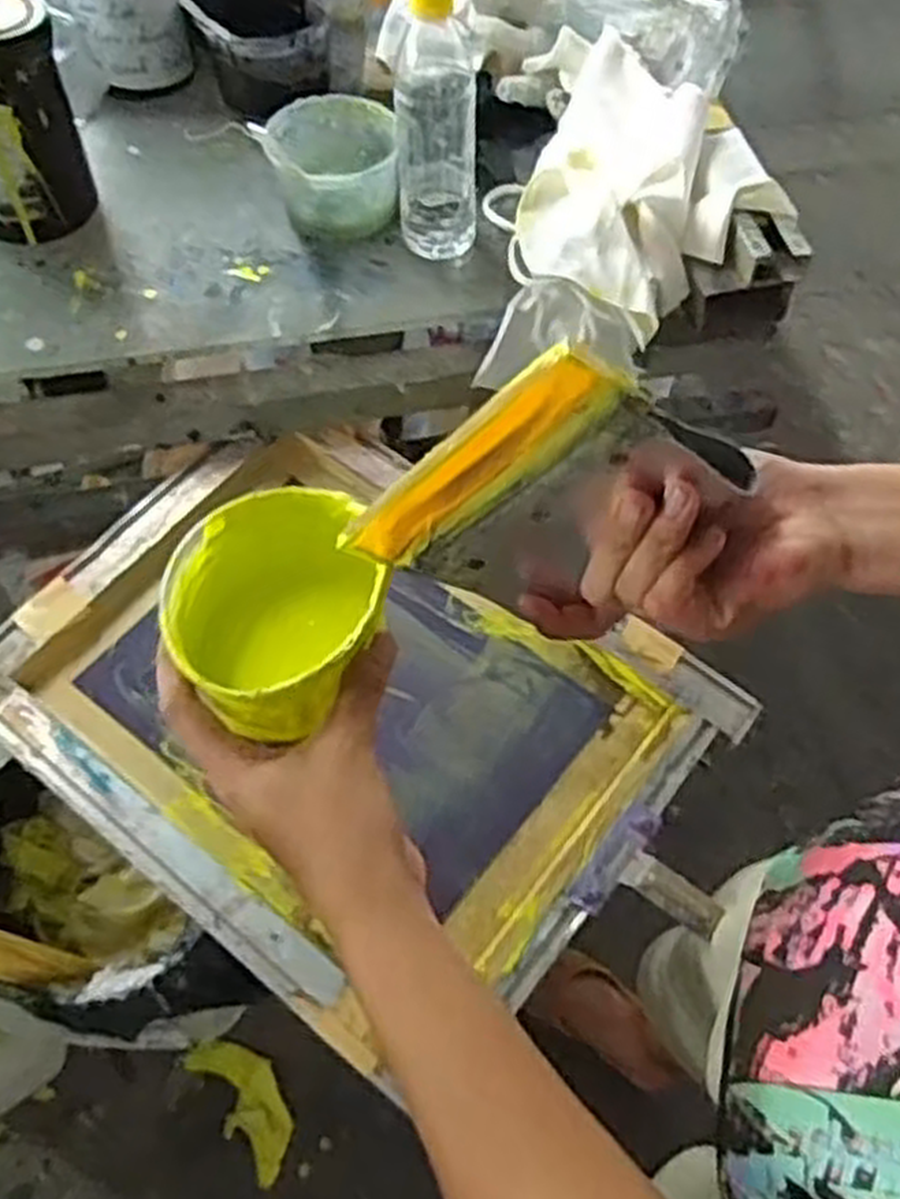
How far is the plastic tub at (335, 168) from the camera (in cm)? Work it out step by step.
Opposite edges: (326, 94), (326, 241)
True size: about 12.5 cm
Apparent size = 241 - 94 = 147 px
Focal length: about 1010 px
Depth = focal length * true size / apparent size = 1010 * 12.5 / 147 = 85.9 cm
